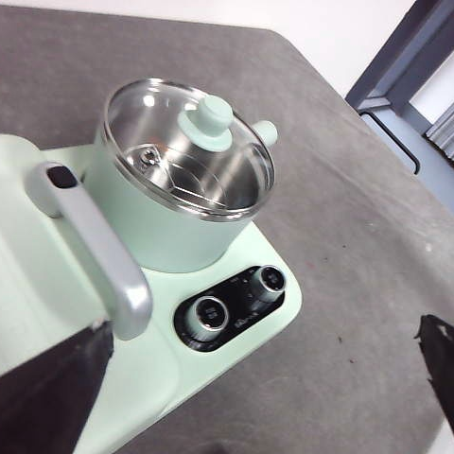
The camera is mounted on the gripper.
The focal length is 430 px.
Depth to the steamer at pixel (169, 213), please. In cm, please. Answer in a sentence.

The estimated depth of the steamer at pixel (169, 213) from the camera is 32.5 cm.

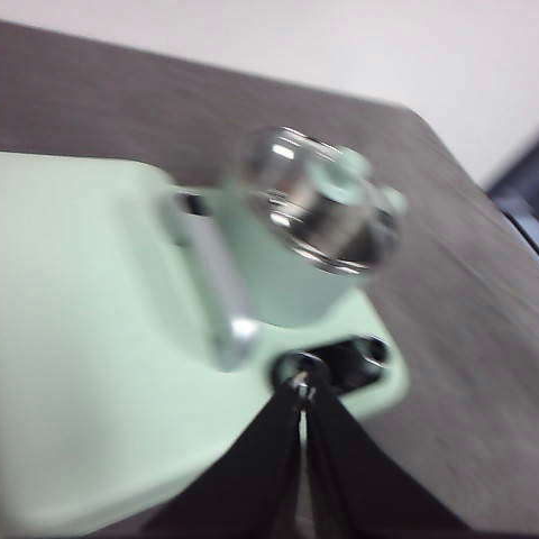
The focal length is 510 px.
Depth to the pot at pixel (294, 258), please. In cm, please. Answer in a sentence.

The estimated depth of the pot at pixel (294, 258) from the camera is 37.3 cm.

